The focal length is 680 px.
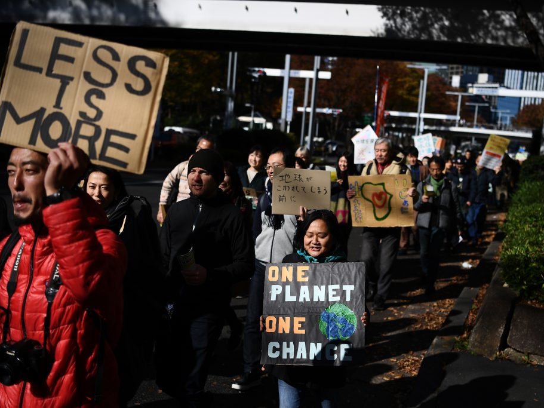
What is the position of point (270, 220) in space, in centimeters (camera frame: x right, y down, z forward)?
(-1, 14, 583)

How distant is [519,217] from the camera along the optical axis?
9166mm

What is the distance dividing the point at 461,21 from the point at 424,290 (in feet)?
43.8

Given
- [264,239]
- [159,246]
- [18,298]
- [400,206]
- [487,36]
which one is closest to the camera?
[18,298]

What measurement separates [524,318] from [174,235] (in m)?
3.37

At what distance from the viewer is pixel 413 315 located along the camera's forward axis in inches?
326

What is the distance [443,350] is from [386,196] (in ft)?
7.89

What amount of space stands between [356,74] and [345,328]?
52.5m

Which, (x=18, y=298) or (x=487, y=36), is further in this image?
(x=487, y=36)

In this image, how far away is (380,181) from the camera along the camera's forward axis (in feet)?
27.0

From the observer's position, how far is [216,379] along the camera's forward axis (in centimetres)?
578

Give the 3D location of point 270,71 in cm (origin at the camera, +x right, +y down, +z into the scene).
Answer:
(-9, -677, 3503)

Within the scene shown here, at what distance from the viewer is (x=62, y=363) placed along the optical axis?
265 centimetres

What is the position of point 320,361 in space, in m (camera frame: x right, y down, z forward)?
(0.28, 0.90, 3.88)

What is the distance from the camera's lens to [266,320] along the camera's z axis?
400 centimetres

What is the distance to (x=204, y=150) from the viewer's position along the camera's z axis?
14.7 feet

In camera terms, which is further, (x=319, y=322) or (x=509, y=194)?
(x=509, y=194)

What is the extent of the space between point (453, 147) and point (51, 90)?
78.5 meters

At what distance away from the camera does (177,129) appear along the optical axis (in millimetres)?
56897

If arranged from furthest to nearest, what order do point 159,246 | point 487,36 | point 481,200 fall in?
point 487,36
point 481,200
point 159,246

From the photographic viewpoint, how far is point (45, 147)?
285cm

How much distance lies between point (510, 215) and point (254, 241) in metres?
5.38

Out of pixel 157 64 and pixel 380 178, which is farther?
pixel 380 178
